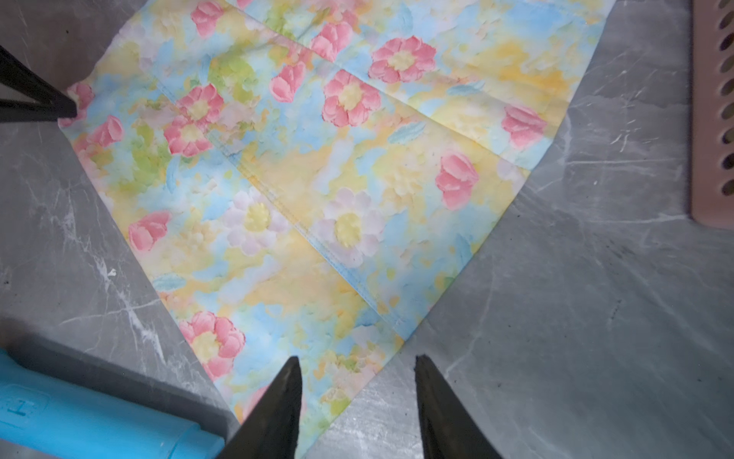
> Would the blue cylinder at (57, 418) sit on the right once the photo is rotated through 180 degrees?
yes
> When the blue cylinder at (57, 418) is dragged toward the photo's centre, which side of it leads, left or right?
right
